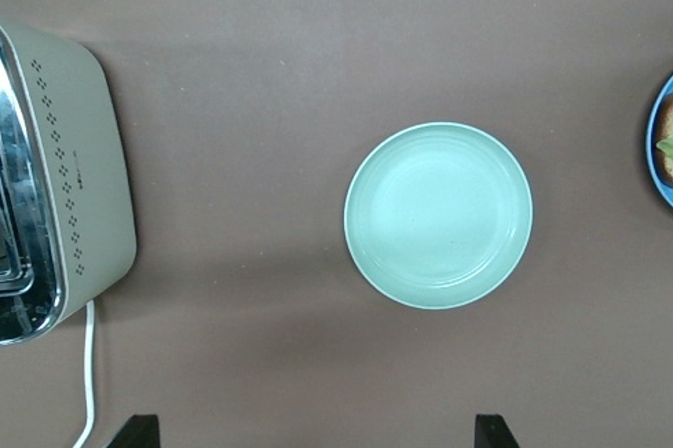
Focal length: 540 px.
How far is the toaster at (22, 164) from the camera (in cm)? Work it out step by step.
Physical size ≈ 23.6 cm
Opposite edges: (22, 25), (22, 340)
Apparent size = 340 − 25 = 315 px
Depth = focal length × physical size ÷ apparent size = 540 × 23.6 ÷ 315 = 40.5 cm
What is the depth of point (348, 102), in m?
0.555
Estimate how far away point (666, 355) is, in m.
0.623
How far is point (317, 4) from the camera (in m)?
0.536
